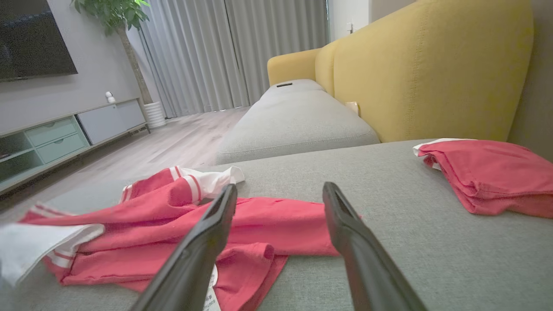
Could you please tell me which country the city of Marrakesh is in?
Morocco
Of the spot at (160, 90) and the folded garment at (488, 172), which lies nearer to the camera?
The folded garment at (488, 172)
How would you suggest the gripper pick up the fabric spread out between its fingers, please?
Pinch a loose edge or raised fold gently and lift it slowly so that the fabric doesn't snag or bunch up.
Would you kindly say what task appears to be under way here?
It looks like the gripper is about to handle clothes on a sofa, perhaps to fold or tidy them.
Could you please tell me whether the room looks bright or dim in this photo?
The room looks bright, with fairly even indoor lighting.
